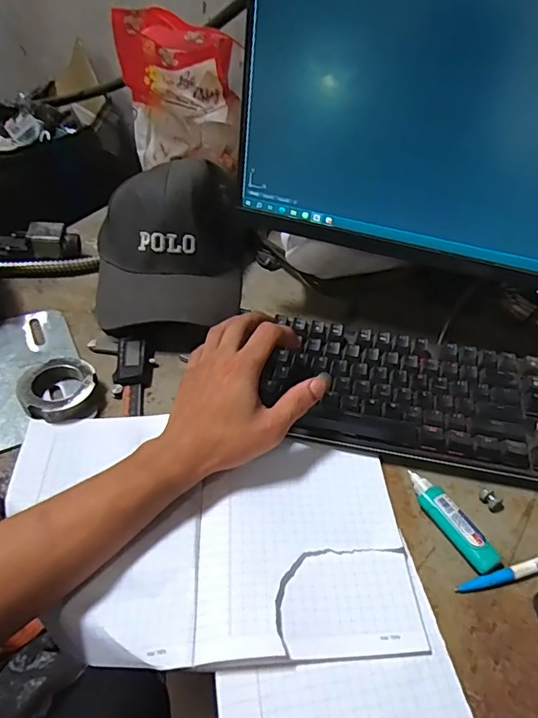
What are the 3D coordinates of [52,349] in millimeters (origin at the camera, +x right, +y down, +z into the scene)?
(-224, -10, 514)

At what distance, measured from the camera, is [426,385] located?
1.470 ft

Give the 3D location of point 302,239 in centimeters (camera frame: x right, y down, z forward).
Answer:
(3.9, -13.6, 55.6)

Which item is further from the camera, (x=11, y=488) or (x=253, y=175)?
(x=253, y=175)

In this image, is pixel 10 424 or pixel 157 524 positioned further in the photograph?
pixel 10 424

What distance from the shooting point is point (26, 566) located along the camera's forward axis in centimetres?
30.7

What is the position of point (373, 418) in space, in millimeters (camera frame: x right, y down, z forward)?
(95, 54, 429)

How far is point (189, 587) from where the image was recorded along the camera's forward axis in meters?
0.335

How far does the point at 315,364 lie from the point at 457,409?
13.6cm

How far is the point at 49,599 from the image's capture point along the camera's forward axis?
0.322m

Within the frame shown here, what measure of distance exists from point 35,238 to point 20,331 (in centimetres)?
12.0

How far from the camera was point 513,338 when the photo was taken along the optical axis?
555 mm

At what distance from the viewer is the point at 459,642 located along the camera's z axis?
321 millimetres

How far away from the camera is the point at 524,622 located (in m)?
0.332

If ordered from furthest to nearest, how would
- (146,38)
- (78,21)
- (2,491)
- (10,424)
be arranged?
(78,21) → (146,38) → (10,424) → (2,491)

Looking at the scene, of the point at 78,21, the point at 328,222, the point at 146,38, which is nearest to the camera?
the point at 328,222

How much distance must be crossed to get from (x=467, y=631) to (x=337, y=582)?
94 mm

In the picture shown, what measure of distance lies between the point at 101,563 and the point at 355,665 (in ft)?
0.603

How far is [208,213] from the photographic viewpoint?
1.869 feet

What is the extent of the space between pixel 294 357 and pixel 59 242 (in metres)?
0.333

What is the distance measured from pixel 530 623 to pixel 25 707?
92.5cm

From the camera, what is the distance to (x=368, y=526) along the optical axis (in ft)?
1.233

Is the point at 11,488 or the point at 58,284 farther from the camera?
the point at 58,284
